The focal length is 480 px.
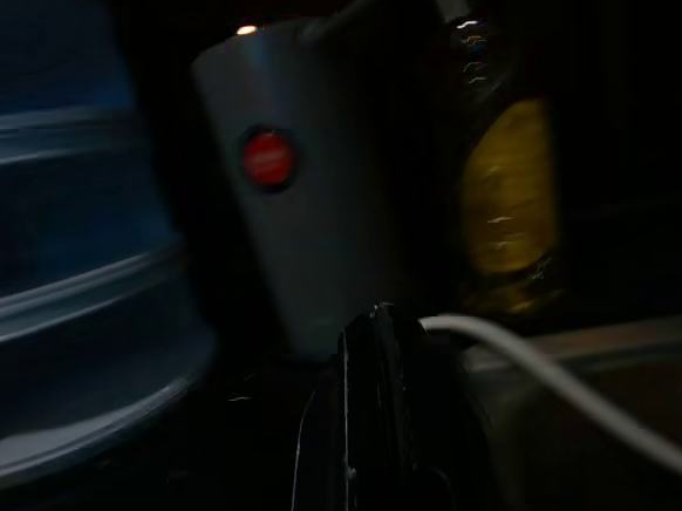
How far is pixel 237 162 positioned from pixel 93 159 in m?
0.097

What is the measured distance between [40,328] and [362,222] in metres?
0.219

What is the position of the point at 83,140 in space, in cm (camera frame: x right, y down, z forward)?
(-16.7, -7.5, 30.6)

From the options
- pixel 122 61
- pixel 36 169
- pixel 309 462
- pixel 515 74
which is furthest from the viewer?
pixel 122 61

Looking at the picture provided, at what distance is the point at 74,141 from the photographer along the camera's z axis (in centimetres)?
30.1

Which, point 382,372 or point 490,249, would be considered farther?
point 490,249

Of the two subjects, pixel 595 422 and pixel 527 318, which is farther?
pixel 527 318

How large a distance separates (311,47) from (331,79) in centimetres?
2.4

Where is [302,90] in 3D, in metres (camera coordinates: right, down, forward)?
(-0.025, -0.110, 0.315)

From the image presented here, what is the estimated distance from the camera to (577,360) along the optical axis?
13.38 inches

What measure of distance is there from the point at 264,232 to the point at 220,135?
0.076m

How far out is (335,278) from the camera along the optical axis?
1.144 feet

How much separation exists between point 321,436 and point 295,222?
0.272 metres

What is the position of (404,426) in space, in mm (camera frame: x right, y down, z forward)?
(9, 25, 69)

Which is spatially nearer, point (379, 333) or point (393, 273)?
point (379, 333)

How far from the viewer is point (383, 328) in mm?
90

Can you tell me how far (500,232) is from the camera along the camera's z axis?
386 millimetres

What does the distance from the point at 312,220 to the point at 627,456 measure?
0.849 ft

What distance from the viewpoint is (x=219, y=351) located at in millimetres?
425

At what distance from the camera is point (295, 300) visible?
1.181 feet

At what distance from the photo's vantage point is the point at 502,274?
1.283 ft

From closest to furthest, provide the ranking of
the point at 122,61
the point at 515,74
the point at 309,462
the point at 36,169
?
the point at 309,462, the point at 36,169, the point at 515,74, the point at 122,61

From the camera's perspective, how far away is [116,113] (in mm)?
332
